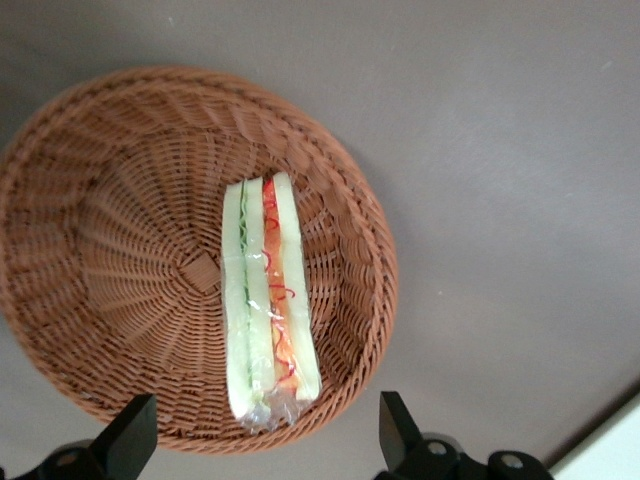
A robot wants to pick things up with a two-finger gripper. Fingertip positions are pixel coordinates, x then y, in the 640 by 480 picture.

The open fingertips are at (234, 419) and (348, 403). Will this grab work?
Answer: No

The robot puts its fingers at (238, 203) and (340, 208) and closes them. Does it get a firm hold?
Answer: No

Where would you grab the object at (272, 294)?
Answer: [[214, 332], [331, 336]]

